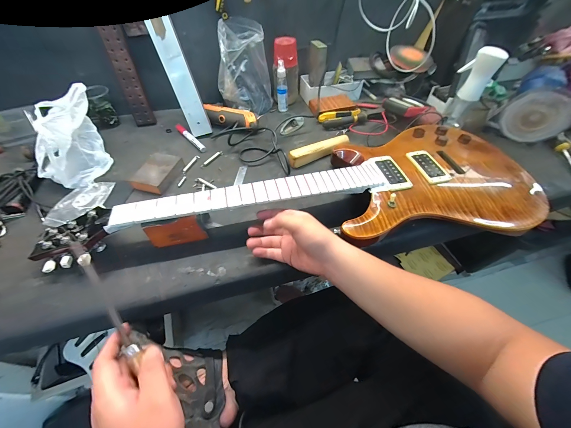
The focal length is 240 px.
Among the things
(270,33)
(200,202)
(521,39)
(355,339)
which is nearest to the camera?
(200,202)

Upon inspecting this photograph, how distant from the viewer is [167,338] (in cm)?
79.5

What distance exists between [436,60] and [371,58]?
0.668 feet

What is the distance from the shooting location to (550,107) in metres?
0.509

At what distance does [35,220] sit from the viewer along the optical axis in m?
0.481

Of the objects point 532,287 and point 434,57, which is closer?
point 434,57

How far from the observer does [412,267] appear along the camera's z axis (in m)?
1.172

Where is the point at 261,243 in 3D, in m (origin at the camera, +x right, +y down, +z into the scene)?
(-0.042, 0.052, 0.425)

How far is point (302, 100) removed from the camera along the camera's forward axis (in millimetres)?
766

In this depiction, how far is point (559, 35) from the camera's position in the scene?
73.5 centimetres

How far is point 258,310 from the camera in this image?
3.511ft

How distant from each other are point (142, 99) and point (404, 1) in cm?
72.1

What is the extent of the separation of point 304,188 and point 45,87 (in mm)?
715

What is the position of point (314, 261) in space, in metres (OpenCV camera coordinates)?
(0.045, 0.074, 0.377)

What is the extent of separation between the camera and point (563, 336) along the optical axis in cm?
130.3

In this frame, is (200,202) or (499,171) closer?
(200,202)

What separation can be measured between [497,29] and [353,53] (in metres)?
0.362

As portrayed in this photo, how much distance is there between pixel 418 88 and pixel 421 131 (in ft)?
0.893

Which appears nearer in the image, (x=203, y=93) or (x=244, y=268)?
(x=244, y=268)

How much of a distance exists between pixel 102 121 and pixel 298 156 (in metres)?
0.547

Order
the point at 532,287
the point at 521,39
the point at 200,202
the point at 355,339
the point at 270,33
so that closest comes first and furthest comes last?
the point at 200,202, the point at 355,339, the point at 270,33, the point at 521,39, the point at 532,287

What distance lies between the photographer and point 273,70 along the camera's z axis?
27.10 inches

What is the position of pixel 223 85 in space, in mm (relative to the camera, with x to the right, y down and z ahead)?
(-168, -349, 655)
